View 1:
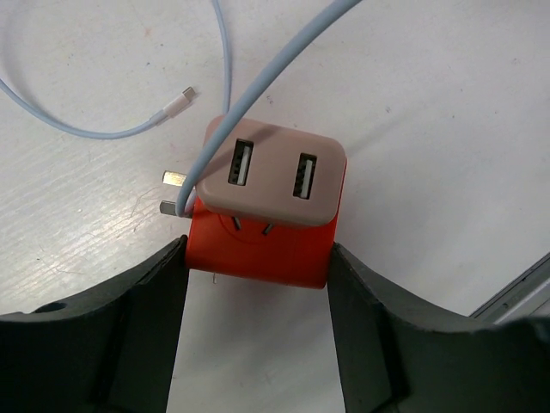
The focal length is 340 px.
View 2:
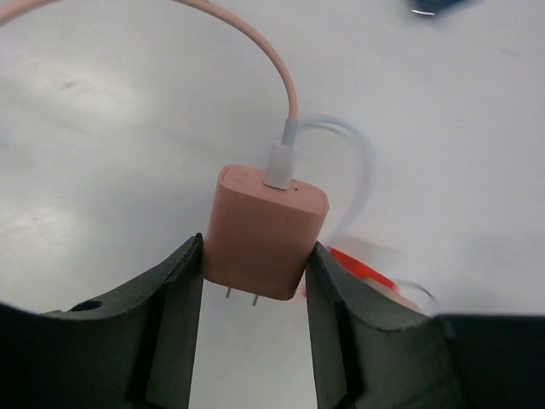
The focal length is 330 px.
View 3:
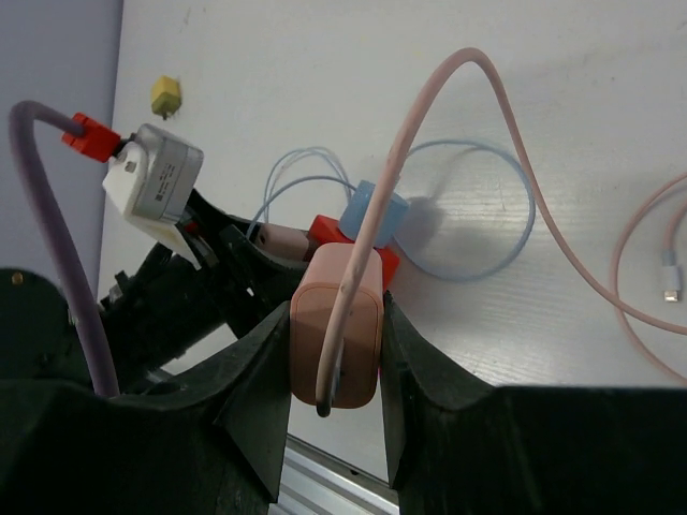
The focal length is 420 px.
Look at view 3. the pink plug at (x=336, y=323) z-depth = 12 centimeters.
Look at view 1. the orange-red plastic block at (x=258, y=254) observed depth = 13 centimeters.
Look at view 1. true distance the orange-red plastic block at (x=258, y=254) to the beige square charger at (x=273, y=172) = 4 centimeters.
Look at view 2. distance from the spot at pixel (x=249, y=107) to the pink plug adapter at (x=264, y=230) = 20 centimeters.
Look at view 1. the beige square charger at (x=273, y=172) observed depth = 11 centimeters.
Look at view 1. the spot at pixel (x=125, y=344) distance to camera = 8 centimeters.
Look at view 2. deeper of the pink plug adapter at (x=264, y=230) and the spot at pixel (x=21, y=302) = The spot at pixel (x=21, y=302).
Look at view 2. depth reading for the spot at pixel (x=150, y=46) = 26 centimeters.
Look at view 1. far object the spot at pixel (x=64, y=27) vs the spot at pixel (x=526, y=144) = The spot at pixel (x=526, y=144).
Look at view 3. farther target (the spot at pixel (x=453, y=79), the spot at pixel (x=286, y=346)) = The spot at pixel (x=453, y=79).
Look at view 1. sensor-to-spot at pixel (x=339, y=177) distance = 11 centimeters.
